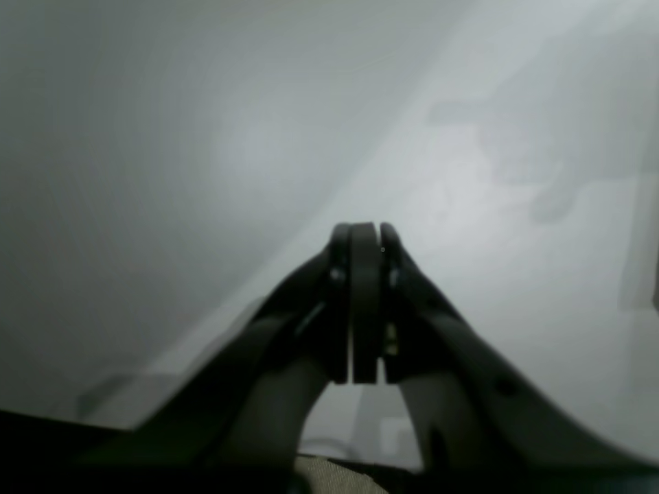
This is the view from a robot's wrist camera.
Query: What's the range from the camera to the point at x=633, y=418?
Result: Looks like 19.5 centimetres.
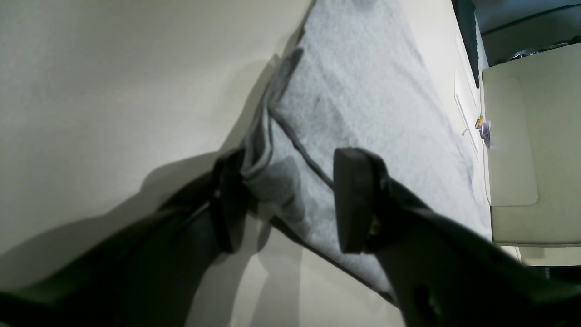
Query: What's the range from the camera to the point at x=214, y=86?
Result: Looks like 11.8 centimetres.
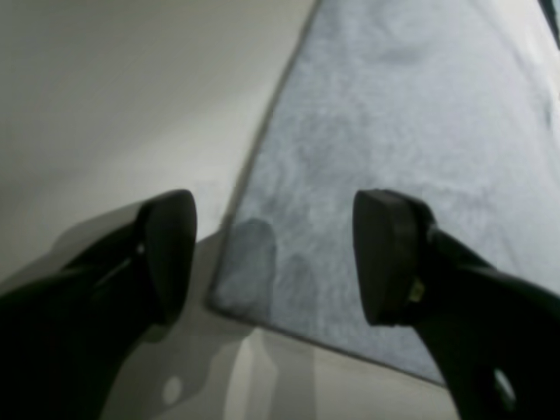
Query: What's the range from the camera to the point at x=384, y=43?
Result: Looks like 20.9 centimetres.
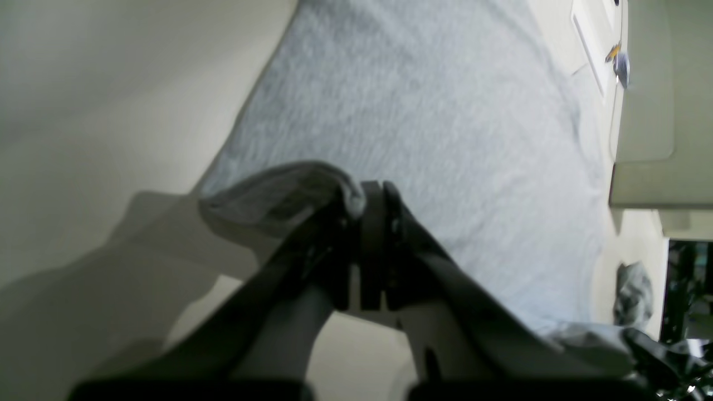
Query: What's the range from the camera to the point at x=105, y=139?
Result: Looks like 13.3 centimetres.
